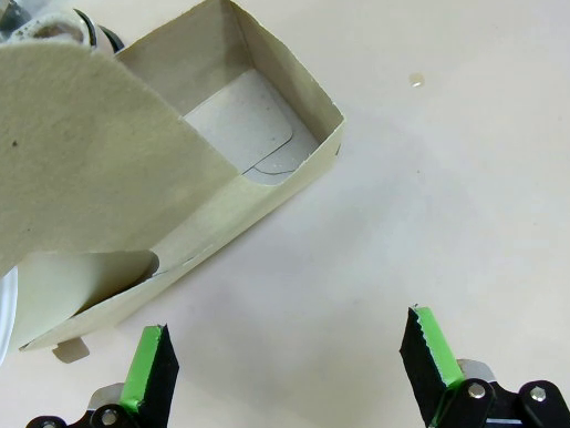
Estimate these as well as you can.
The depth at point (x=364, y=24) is 248 mm.
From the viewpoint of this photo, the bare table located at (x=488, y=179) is 232 mm away.
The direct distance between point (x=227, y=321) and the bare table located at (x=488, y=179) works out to 187 mm.
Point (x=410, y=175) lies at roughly 237 mm from the camera.
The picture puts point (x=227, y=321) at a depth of 240 mm.
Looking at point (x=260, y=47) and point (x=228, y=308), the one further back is point (x=228, y=308).
